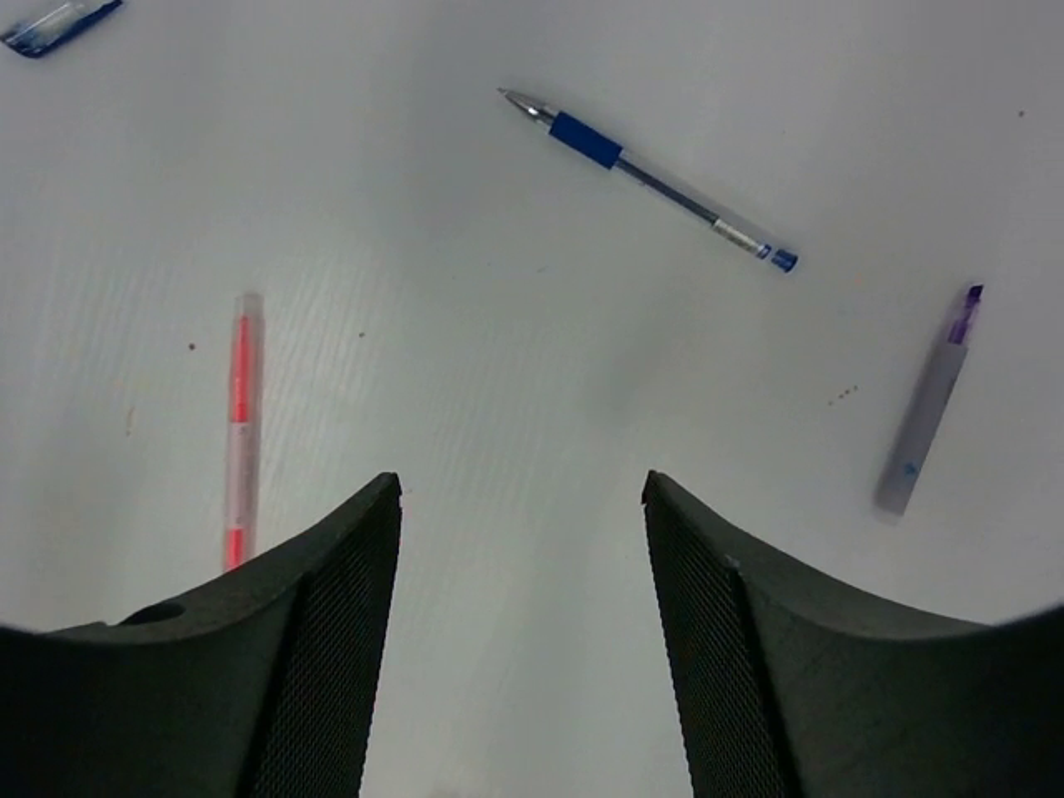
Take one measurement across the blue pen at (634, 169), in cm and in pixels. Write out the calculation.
Actual size ≈ 14.0 cm
Edge pixels: (499, 89), (795, 264)
Size in pixels = √((795 − 499)² + (264 − 89)²) = 344 px
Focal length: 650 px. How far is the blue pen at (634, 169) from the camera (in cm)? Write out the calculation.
Distance from the camera = focal length × actual size ÷ size in pixels = 650 × 14.0 ÷ 344 = 26.5 cm
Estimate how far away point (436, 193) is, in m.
0.269
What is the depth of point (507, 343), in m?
0.278
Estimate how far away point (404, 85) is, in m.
0.263
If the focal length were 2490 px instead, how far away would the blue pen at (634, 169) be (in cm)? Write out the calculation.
Distance from the camera = focal length × actual size ÷ size in pixels = 2490 × 14.0 ÷ 344 = 101.3 cm
